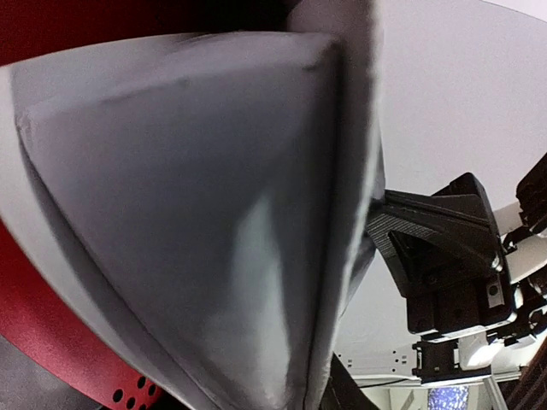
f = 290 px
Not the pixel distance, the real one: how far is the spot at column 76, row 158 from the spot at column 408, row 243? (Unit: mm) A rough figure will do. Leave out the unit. 169
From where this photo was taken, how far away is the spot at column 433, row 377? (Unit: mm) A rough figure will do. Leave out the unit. 359
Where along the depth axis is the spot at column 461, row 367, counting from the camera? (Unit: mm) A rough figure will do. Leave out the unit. 344
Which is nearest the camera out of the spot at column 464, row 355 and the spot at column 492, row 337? spot at column 492, row 337
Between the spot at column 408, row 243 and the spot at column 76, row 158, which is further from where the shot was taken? spot at column 408, row 243
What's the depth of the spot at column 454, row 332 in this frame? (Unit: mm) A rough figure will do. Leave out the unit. 136
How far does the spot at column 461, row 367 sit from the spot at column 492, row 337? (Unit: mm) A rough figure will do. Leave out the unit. 218
